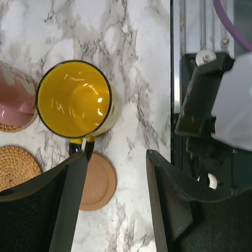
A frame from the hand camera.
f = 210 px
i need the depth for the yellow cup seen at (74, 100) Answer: around 30.9 centimeters
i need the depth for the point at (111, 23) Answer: around 32.4 centimeters
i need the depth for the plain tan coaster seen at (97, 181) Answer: around 31.2 centimeters
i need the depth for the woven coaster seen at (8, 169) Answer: around 32.6 centimeters
